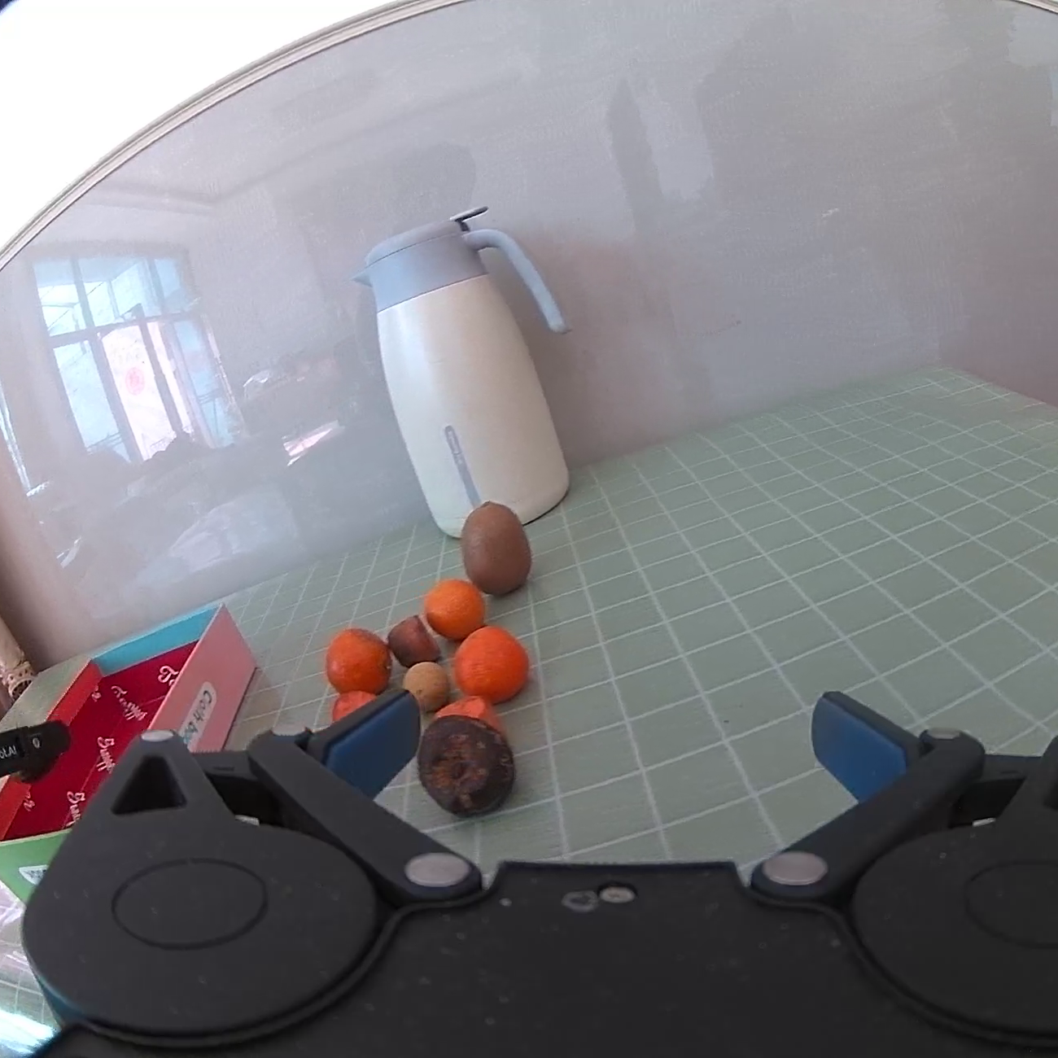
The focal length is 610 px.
(1) Which of the dark brown round fruit at (462, 758) or the brown oval fruit at (494, 548) would a ball rolled straight from the camera at constant speed take longer to hit, if aimed at each in turn?
Solution: The brown oval fruit
(2) If the gripper traveled in a straight line from the camera to each object, which trip would be longer, the brown oval fruit at (494, 548) or the dark brown round fruit at (462, 758)?
Solution: The brown oval fruit
